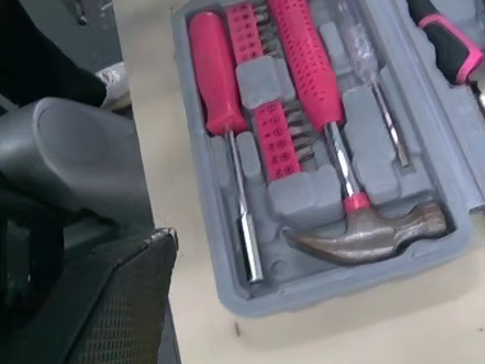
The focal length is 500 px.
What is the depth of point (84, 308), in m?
0.066
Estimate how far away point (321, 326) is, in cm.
23.1
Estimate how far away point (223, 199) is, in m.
0.256
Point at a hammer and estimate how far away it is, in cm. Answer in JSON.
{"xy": [373, 237], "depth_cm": 22.9}
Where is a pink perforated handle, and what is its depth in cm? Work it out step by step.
Pixel: (313, 75)
Opposite edges: (288, 62), (325, 50)
Size in the image = √((325 - 288)² + (62 - 50)²) = 39 px
Actual size ≈ 2.2 cm
Depth = focal length × actual size / size in the image = 500 × 2.2 / 39 = 28.2 cm
